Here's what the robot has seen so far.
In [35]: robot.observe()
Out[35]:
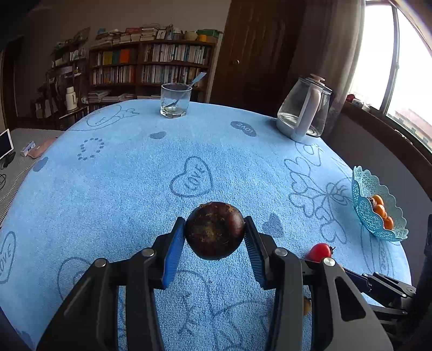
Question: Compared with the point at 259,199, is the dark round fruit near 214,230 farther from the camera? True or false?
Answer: False

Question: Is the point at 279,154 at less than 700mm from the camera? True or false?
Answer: True

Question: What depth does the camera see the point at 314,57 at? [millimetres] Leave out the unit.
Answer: 961

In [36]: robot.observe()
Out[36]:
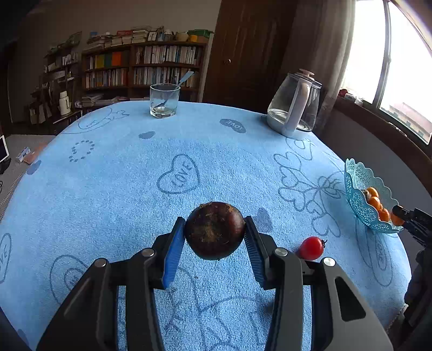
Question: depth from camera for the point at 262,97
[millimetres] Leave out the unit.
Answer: 1789

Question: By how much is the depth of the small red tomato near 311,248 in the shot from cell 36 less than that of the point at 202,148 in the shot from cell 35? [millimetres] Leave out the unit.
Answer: 138

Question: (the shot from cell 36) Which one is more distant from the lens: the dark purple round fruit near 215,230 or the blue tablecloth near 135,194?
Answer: blue tablecloth

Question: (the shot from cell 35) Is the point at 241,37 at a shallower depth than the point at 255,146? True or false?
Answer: False

